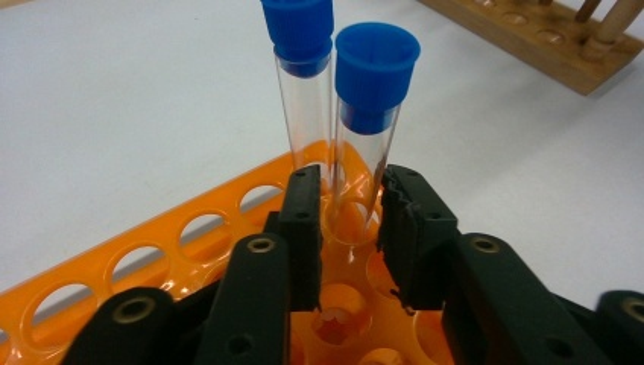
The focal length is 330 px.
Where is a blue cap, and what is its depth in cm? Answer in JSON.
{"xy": [378, 49], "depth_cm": 5.8}
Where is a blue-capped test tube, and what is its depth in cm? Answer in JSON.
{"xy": [298, 19], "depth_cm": 6.9}
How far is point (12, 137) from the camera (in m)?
0.199
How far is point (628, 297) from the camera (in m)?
0.059
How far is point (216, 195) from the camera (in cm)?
11.9
